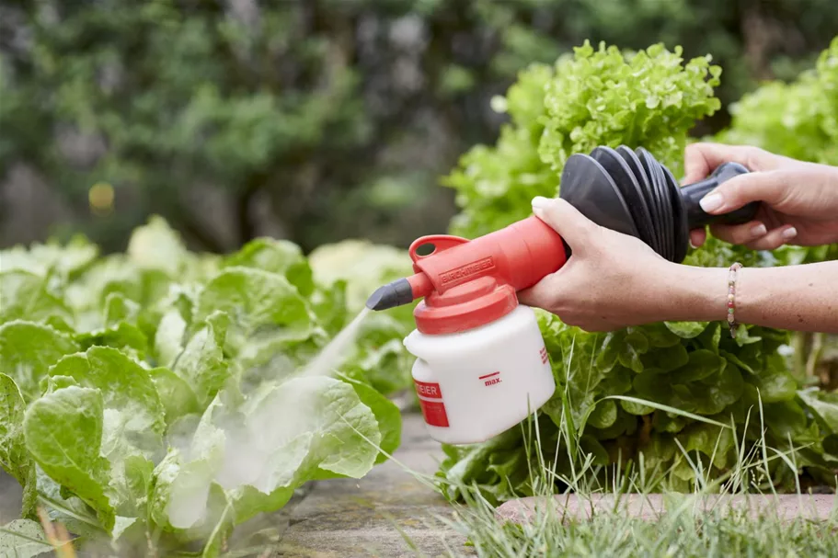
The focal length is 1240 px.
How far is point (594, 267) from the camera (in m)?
0.919
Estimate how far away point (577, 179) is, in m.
0.953
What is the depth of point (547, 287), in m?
0.938
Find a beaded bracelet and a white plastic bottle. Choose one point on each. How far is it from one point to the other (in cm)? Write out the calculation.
Beaded bracelet: at (732, 297), depth ≈ 90.8 cm
White plastic bottle: at (482, 376), depth ≈ 90.3 cm
Offset in the image plane ≈ 19.2 cm
Depth offset = 90.8 − 90.3 = 0.5 cm
Distance = √(offset in the image plane² + depth offset²) = √(19.2² + 0.5²) = 19.2 cm
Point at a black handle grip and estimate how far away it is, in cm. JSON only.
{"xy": [705, 188], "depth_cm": 98.8}
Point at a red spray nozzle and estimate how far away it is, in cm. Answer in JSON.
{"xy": [474, 276], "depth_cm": 92.4}
